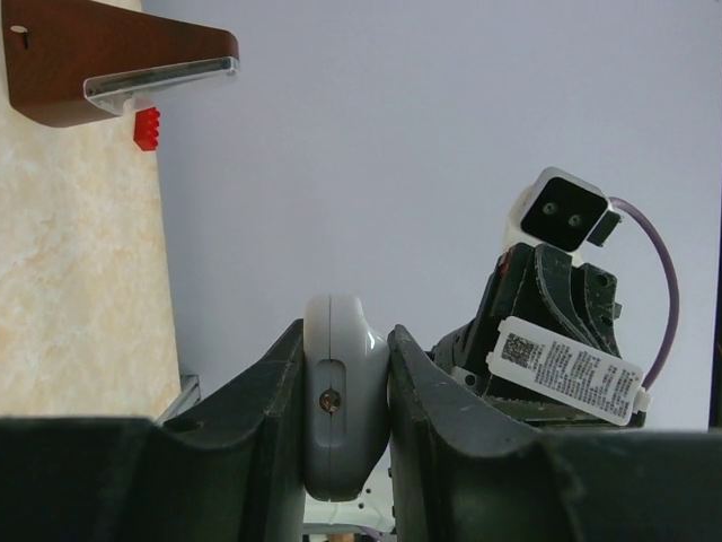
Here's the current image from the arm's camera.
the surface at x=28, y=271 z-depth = 17.5 in.
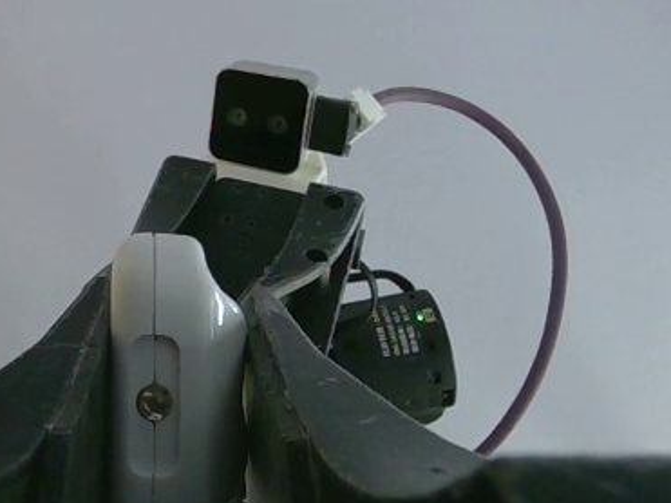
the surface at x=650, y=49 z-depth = 36.7 in.
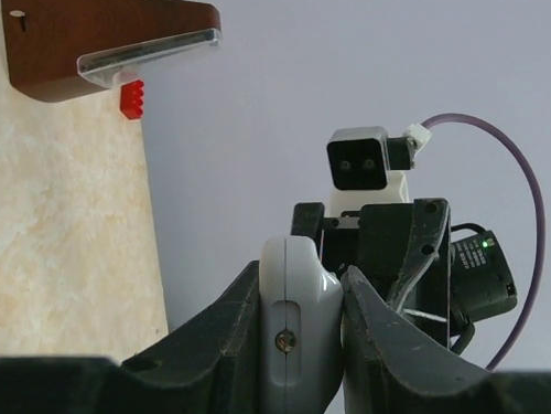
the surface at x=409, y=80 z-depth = 31.5 in.
